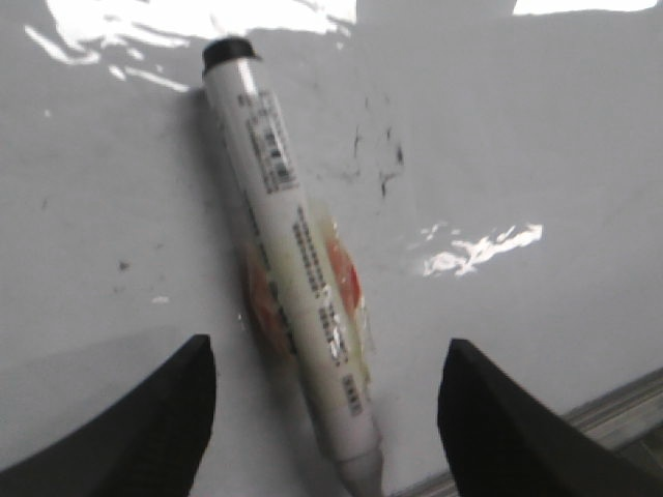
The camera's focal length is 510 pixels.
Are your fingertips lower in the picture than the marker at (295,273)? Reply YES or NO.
YES
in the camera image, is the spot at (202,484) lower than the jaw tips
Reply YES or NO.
YES
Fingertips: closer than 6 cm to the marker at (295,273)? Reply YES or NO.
YES
